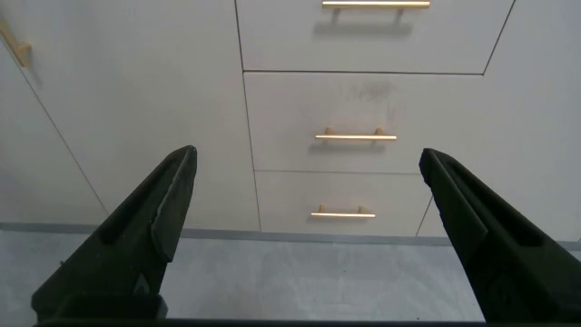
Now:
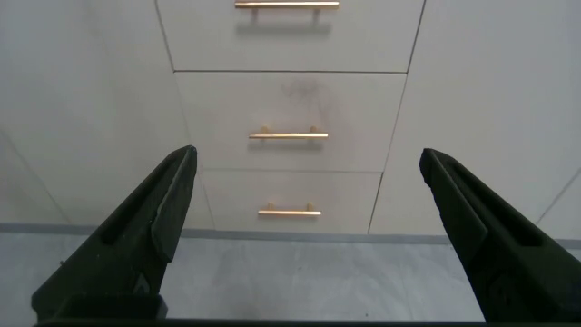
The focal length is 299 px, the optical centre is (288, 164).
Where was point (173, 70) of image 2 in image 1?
[243, 70]
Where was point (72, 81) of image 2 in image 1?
[138, 81]
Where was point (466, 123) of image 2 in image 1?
[534, 126]
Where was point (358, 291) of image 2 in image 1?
[406, 293]
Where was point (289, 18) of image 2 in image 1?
[371, 18]
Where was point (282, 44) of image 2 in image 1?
[360, 45]
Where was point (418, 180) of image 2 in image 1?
hidden
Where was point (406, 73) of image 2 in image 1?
[482, 74]
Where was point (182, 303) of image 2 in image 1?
[226, 305]
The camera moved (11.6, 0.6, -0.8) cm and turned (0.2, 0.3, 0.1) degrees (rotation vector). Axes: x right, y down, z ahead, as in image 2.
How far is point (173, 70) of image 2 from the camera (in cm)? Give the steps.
Match in image 1: (243, 70)
Lens distortion: small
Without the rotation = (243, 70) rotated by (-0.2, -0.3, -0.1) degrees = (241, 71)
Parallax in x = 241 - 173 = 68 px
Pixels from centre = 241 - 288 = -47 px
Depth = (focal length * move right - pixels from centre * move ahead) / parallax = (299 * 11.6 - (-47) * (-0.8)) / 68 = (3468.4 - 37.6) / 68 = 3430.8 / 68 = 50.5 cm
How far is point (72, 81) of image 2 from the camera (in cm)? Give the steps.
Match in image 1: (138, 81)
Lens distortion: small
Without the rotation = (138, 81) rotated by (-0.2, -0.3, -0.1) degrees = (136, 82)
Parallax in x = 136 - 72 = 64 px
Pixels from centre = 136 - 288 = -152 px
Depth = (focal length * move right - pixels from centre * move ahead) / parallax = (299 * 11.6 - (-152) * (-0.8)) / 64 = (3468.4 - 121.6) / 64 = 3346.8 / 64 = 52.3 cm
